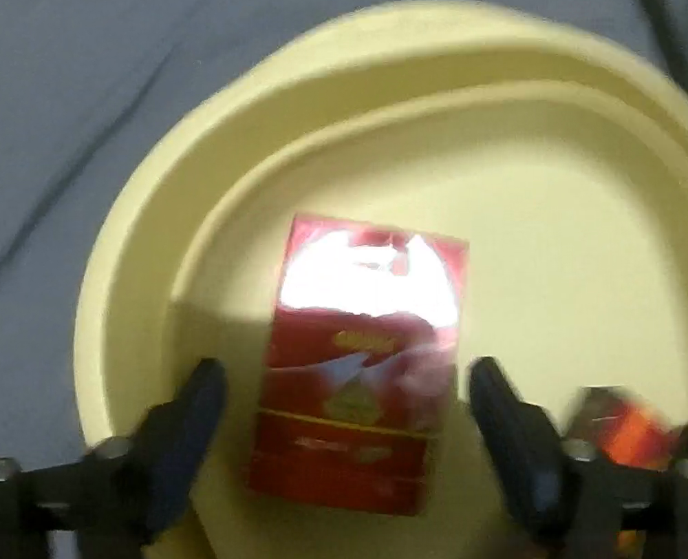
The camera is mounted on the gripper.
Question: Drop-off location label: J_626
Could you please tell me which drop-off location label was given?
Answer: The drop-off location label is J_626.

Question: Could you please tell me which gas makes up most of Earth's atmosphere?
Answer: Nitrogen makes up most of Earth's atmosphere.

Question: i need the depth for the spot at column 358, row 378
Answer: 12.7 cm

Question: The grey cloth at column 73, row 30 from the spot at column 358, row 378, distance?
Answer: 22.9 cm

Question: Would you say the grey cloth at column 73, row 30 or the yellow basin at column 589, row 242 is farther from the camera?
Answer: the grey cloth

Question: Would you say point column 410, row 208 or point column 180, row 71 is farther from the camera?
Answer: point column 180, row 71

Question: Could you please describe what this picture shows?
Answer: A dark two-fingered gripper is over a pale yellow basin holding a shiny red packet, with another partly visible reddish-orange object at the right and dark grey fabric around the basin.

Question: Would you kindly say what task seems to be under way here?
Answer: A gripper seems to be picking up or placing an item in a container.

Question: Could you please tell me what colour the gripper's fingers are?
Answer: Black or very dark

